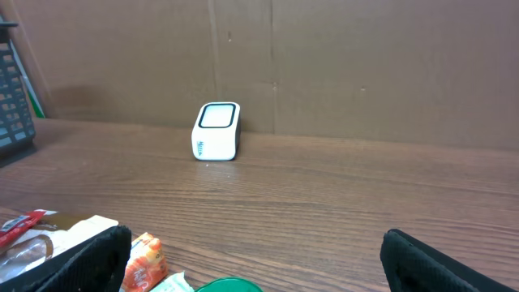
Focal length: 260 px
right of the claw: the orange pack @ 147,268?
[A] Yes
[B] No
[B] No
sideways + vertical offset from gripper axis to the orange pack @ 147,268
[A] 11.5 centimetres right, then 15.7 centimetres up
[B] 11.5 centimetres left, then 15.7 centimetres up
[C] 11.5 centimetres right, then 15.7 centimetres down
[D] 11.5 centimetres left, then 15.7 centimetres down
[D] 11.5 centimetres left, then 15.7 centimetres down
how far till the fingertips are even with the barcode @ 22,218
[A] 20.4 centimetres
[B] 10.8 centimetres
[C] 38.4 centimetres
[A] 20.4 centimetres
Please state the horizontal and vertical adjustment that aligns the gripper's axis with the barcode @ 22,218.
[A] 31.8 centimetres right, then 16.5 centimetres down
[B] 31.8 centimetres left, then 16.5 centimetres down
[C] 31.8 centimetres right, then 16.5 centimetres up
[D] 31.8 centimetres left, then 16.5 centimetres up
[B] 31.8 centimetres left, then 16.5 centimetres down
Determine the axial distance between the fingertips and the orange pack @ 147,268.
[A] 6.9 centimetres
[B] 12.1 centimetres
[B] 12.1 centimetres
